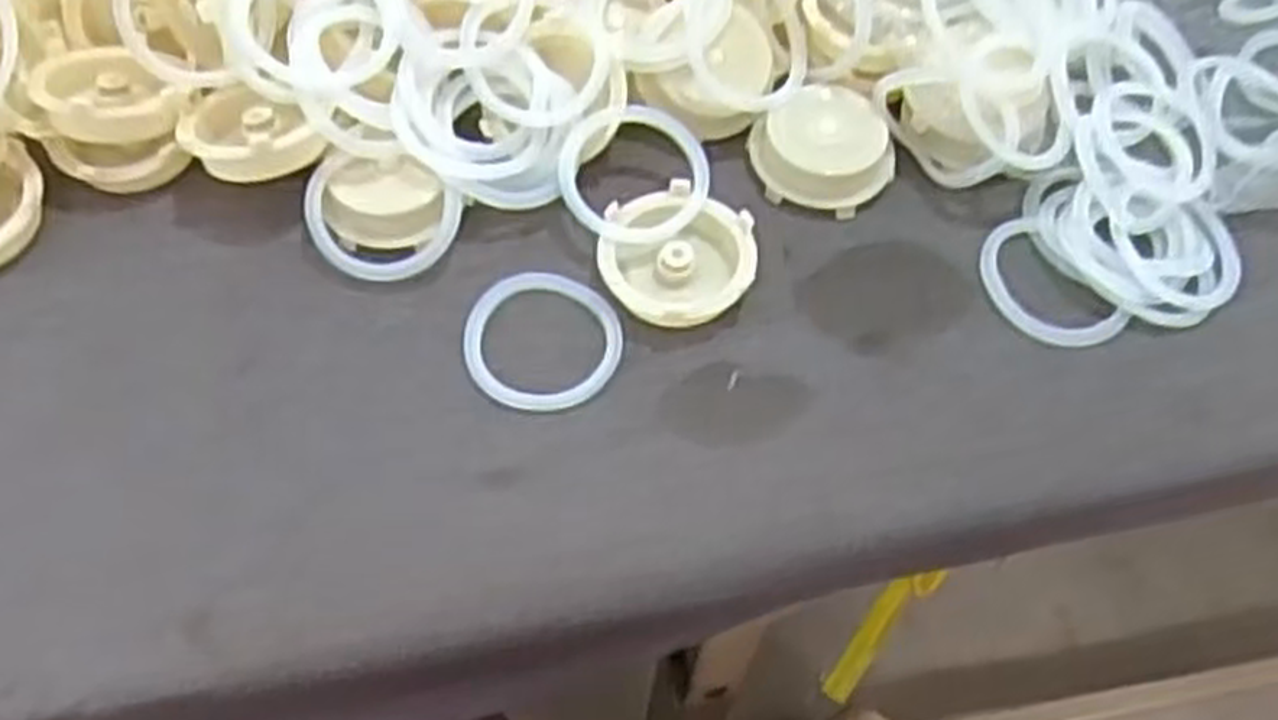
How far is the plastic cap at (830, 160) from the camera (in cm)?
46.1
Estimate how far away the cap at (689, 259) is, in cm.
43.5
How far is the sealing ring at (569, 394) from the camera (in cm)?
42.4
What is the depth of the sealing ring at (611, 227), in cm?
44.4
